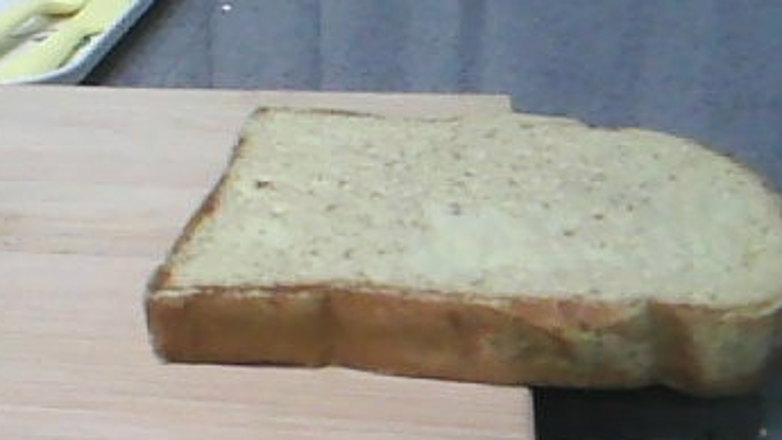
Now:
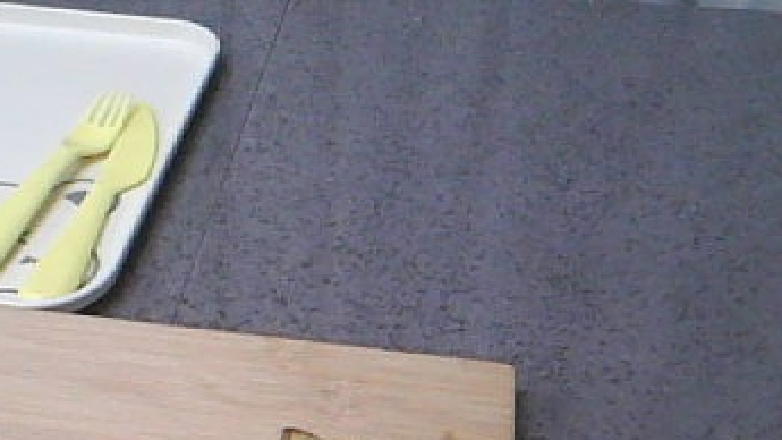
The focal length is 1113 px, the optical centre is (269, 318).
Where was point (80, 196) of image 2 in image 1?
[46, 37]
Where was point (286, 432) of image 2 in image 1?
[262, 109]
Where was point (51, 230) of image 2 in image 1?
[14, 56]
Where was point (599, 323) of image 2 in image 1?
[599, 93]
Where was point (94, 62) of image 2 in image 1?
out of view
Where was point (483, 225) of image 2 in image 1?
[471, 43]
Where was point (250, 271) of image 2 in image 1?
[226, 77]
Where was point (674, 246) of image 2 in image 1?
[672, 46]
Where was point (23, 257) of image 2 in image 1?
out of view
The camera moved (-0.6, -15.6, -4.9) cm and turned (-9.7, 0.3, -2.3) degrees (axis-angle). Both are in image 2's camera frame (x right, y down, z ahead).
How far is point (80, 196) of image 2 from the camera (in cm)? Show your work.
Match in image 1: (46, 37)
Lens distortion: small
Without the rotation = (46, 37) rotated by (9.7, -0.3, 2.3) degrees = (42, -185)
Disparity in y = -185 - 196 = -381 px
Pixels from centre = -185 - 318 = -503 px
Depth = (focal length · move down - pixels from centre · move ahead) / disparity = (1113 · (-15.6) - (-503) · (-4.9)) / (-381) = (-17362.8 - 2464.7) / (-381) = -19827.5 / (-381) = 52.0 cm
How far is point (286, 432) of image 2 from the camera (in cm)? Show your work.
Match in image 1: (262, 109)
Lens distortion: small
Without the rotation = (262, 109) rotated by (9.7, -0.3, 2.3) degrees = (268, -95)
Disparity in y = -95 - 432 = -527 px
Pixels from centre = -95 - 318 = -413 px
Depth = (focal length · move down - pixels from centre · move ahead) / disparity = (1113 · (-15.6) - (-413) · (-4.9)) / (-527) = (-17362.8 - 2023.7) / (-527) = -19386.5 / (-527) = 36.8 cm
